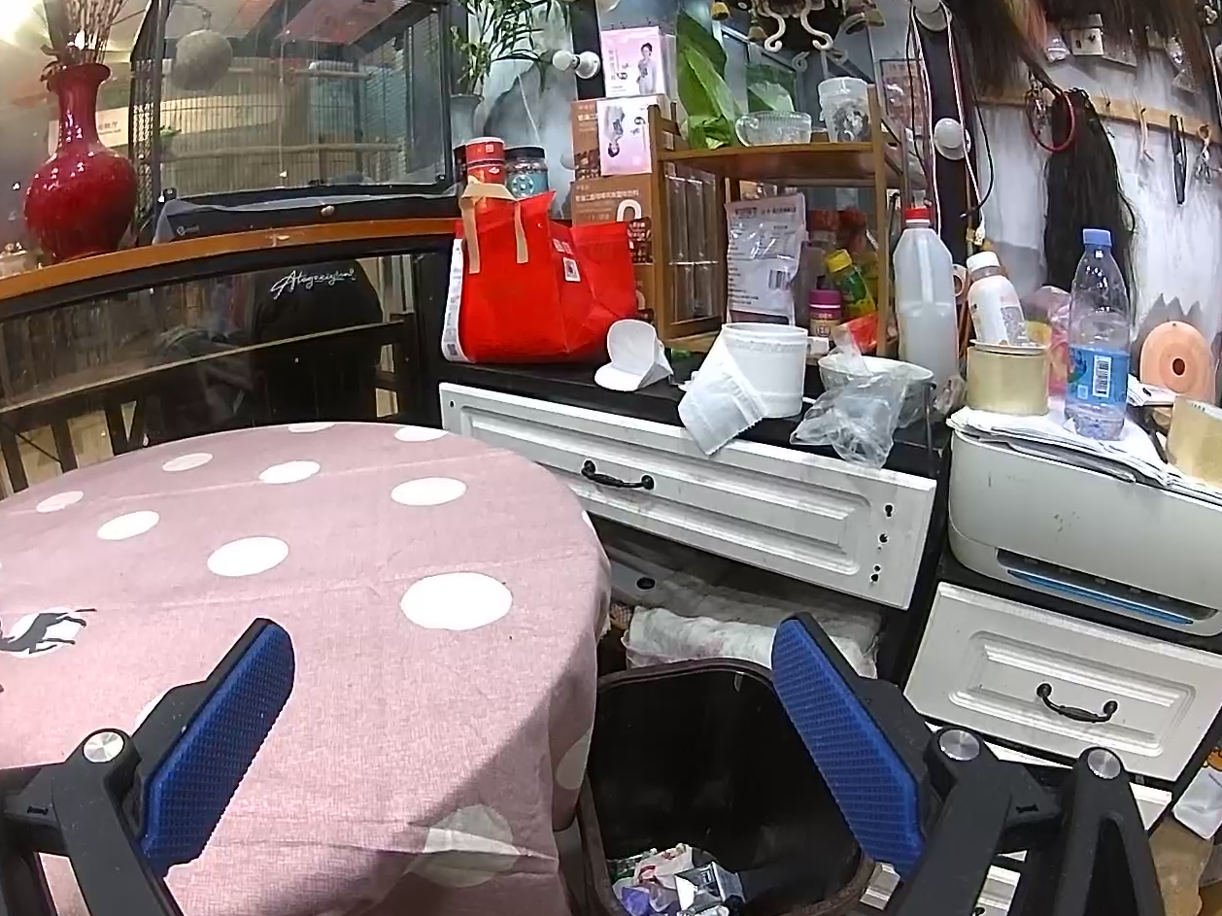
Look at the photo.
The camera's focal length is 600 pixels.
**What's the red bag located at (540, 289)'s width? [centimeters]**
29.5 cm.

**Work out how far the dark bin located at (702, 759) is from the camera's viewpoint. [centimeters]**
55.7 cm.

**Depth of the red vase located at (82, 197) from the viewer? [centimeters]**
71.1 cm.

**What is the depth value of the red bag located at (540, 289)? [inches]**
33.0 in.

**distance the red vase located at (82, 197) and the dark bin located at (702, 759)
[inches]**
47.5 in.

